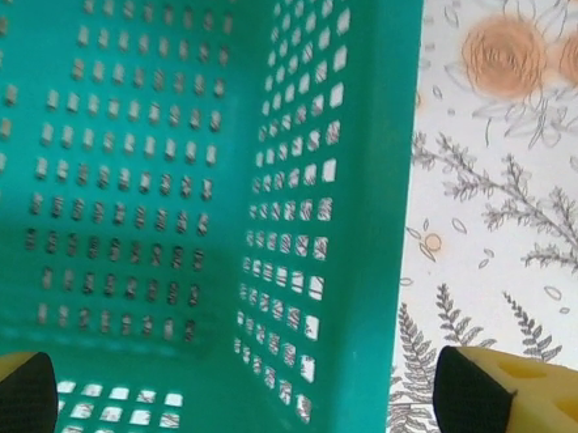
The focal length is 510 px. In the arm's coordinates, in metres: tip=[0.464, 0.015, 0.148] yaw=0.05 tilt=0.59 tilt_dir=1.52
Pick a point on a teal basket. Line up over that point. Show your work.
Teal basket: at (115, 100)
Spot straight below the gripper: (226, 306)
Error right in the picture ≈ -0.047 m
Error up in the picture ≈ 0.089 m
Picture right, in the arm's axes = (cos(yaw), sin(yaw)) = (cos(0.05), sin(0.05)) = (0.999, 0.050)
Picture up, in the arm's axes = (-sin(yaw), cos(yaw)) = (-0.050, 0.999)
Move = error right · picture right + error up · picture up = -0.047 · (0.999, 0.050) + 0.089 · (-0.050, 0.999) = (-0.051, 0.087) m
Target = tip + move = (0.464, 0.015) + (-0.051, 0.087) = (0.413, 0.102) m
Distance to move = √((-0.051)² + 0.087²) = 0.101 m
Lined up already (within 0.02 m)? 0.101 ≥ 0.02, so no
